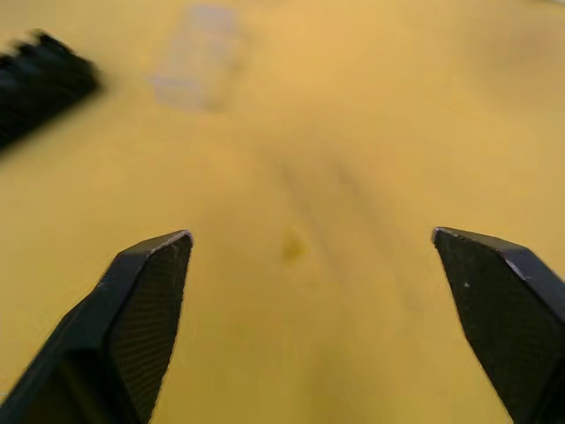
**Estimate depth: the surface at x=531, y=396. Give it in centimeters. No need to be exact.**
~6cm

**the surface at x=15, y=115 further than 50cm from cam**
No

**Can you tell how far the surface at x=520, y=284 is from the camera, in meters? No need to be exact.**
~0.07m

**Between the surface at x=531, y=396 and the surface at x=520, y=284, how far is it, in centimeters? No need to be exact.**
~2cm

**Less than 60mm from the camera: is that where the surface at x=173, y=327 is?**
No

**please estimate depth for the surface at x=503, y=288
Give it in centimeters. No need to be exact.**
~7cm

